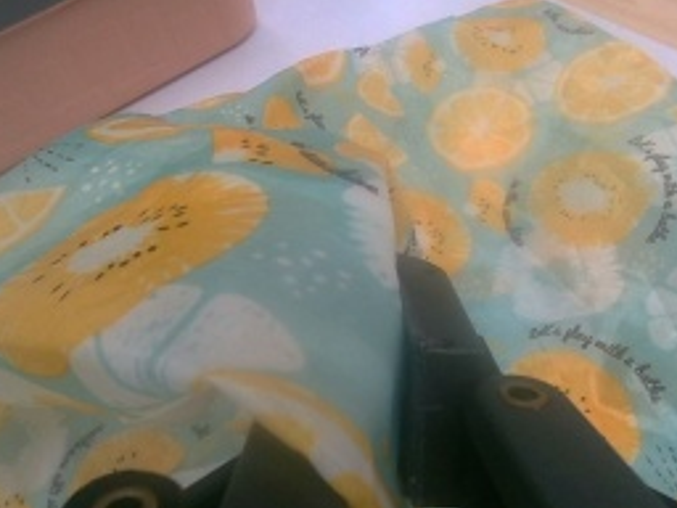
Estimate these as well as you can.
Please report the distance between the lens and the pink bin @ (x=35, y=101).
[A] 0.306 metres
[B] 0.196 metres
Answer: [A] 0.306 metres
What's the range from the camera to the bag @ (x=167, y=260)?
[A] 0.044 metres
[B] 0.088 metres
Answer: [B] 0.088 metres
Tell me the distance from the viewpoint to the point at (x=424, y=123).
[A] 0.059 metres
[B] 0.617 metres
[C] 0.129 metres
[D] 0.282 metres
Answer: [D] 0.282 metres
